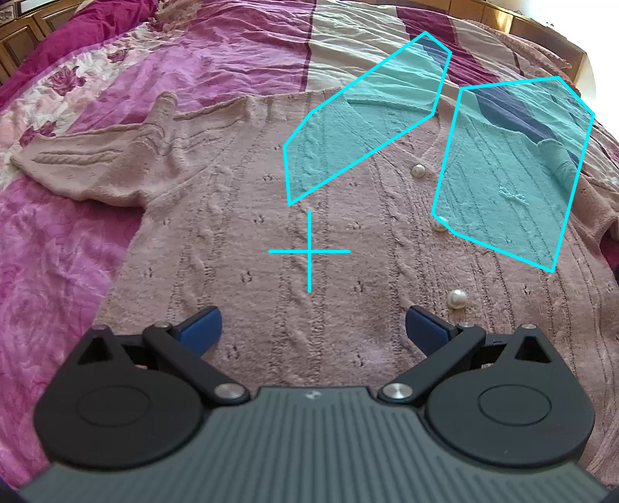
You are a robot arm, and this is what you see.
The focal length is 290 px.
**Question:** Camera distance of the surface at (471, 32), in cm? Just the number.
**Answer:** 65.4

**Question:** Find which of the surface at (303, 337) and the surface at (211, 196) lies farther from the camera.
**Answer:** surface at (211, 196)

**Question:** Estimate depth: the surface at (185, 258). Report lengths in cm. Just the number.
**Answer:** 18.0

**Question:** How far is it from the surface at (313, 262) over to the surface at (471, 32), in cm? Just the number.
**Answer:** 98.5

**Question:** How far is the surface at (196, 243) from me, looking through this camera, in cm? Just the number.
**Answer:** 18.9

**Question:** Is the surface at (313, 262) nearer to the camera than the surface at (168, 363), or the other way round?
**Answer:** surface at (168, 363)

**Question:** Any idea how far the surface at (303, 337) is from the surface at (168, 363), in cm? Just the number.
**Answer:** 9.2

